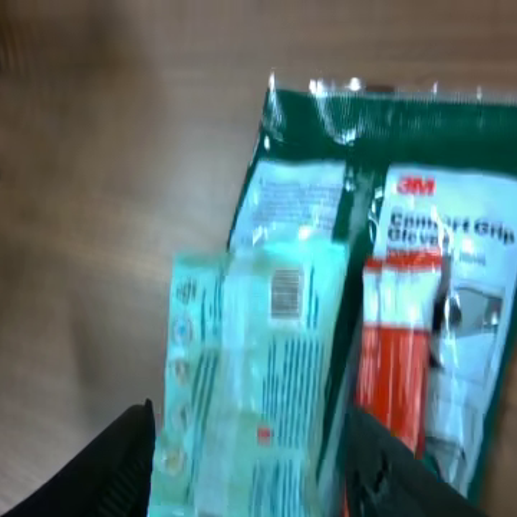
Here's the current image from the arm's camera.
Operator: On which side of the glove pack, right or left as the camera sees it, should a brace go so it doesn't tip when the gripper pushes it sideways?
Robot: right
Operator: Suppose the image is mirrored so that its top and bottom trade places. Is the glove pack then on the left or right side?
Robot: right
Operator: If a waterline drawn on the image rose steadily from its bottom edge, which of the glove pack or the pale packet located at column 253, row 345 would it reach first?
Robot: the pale packet
